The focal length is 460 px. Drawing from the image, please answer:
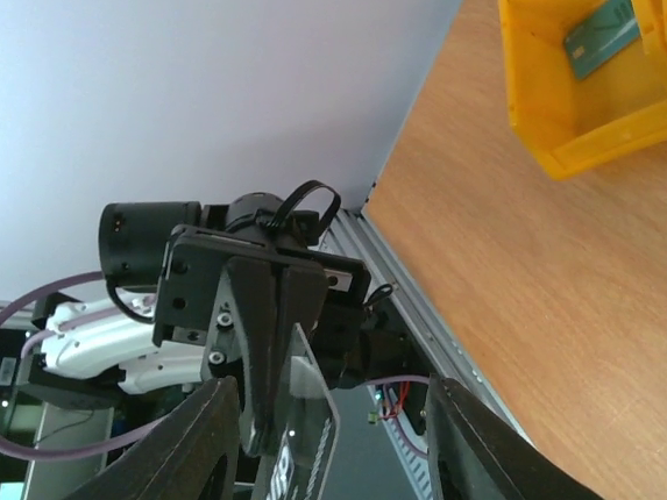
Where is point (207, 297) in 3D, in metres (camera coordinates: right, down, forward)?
(-0.061, 0.023, 0.221)

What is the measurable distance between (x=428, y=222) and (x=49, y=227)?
54.6 cm

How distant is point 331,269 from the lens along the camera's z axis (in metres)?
0.234

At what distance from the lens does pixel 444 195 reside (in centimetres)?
57.7

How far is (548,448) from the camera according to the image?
0.403 m

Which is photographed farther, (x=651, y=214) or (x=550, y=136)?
(x=550, y=136)

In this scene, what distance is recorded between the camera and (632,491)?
1.118 ft

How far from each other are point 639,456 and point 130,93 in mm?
663

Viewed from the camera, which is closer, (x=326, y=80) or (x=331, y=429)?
(x=331, y=429)

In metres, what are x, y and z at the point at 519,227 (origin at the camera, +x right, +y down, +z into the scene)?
(0.190, -0.023, 0.466)

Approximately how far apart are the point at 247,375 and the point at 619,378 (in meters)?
0.325

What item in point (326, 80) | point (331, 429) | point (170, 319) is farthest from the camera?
point (326, 80)

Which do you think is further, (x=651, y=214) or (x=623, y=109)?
(x=623, y=109)

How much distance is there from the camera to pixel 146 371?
0.475 m

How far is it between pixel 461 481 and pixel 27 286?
0.806m

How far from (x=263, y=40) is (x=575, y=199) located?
441mm

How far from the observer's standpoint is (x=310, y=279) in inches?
7.97

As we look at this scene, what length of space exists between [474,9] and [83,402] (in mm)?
649

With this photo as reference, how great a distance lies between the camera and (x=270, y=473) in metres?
0.137

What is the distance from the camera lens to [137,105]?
60.7cm

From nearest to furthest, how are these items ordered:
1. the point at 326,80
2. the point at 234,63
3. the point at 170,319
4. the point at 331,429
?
1. the point at 331,429
2. the point at 170,319
3. the point at 234,63
4. the point at 326,80

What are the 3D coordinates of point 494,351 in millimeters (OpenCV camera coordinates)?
(165, 104, 473)

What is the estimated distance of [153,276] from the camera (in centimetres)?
29.2
